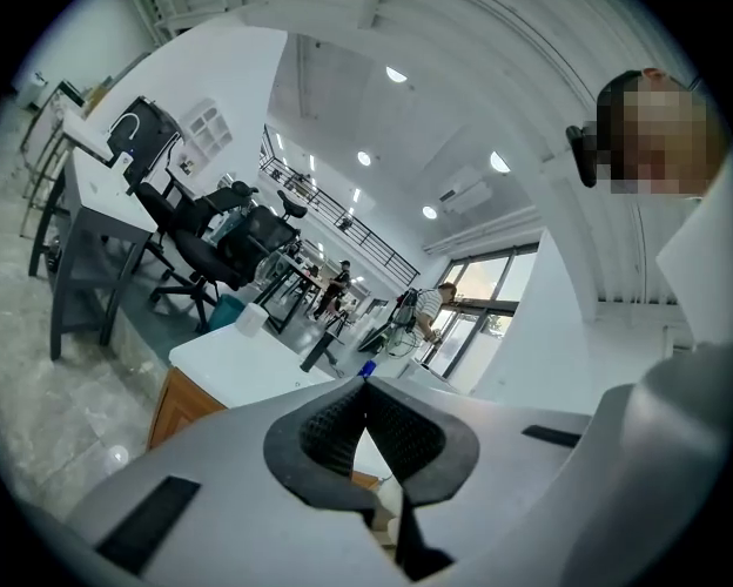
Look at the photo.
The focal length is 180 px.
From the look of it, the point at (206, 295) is 1.15 m from the camera.
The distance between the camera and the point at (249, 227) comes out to 1.36 m.
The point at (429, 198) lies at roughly 5.06 m from the camera.
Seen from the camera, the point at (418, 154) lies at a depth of 3.76 m.
